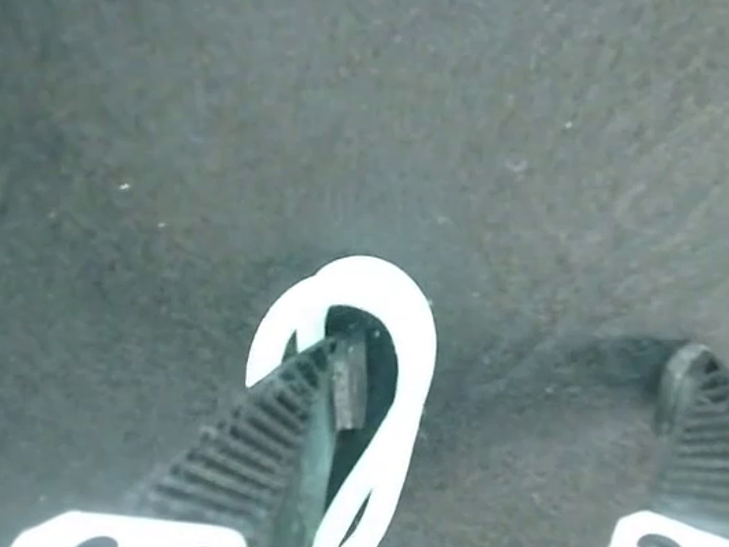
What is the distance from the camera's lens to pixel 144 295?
14.4cm

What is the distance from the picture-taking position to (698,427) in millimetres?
96

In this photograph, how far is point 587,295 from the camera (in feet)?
0.420

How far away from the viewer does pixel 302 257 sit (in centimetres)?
13.6

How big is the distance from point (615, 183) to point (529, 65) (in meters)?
0.029

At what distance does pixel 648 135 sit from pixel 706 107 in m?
0.012

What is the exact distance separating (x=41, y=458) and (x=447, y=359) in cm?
10.3

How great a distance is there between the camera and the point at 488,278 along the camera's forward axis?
0.128 m

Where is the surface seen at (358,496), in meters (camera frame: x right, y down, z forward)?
(-0.001, 0.050, 0.142)

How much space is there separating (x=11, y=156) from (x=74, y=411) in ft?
0.199

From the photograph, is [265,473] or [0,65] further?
[0,65]

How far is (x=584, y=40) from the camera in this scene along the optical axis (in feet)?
0.381

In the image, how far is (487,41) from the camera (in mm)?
117

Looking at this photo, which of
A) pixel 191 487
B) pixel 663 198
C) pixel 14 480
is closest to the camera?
pixel 191 487

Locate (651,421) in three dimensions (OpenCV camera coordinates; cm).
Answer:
(6.2, 3.2, 13.2)

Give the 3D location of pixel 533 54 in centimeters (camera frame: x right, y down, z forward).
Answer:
(3.2, -4.2, 11.6)

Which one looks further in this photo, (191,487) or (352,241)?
(352,241)

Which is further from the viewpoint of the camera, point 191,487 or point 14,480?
point 14,480

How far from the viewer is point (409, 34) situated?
0.120 m

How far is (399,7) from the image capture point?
0.120 m

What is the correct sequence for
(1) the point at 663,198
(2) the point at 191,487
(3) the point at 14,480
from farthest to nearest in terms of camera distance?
(3) the point at 14,480, (1) the point at 663,198, (2) the point at 191,487

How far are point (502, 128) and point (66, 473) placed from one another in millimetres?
132

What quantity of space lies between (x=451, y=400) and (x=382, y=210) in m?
0.045
